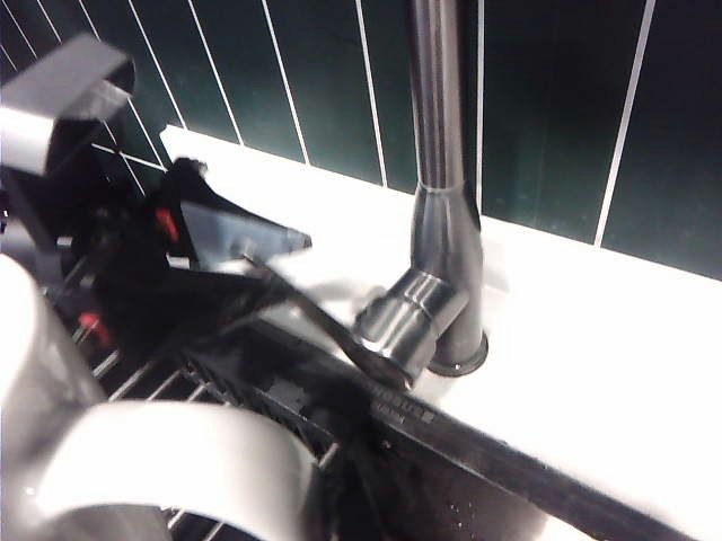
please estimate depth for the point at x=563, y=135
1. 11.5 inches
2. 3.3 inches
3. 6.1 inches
1.

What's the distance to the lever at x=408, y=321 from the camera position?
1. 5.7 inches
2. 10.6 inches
2.

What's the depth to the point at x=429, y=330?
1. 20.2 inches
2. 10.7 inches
2.

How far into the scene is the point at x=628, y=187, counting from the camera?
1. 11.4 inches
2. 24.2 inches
1.

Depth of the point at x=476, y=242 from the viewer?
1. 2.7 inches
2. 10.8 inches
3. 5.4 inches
2.

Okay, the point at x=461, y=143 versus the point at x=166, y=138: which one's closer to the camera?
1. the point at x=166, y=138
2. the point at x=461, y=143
2.

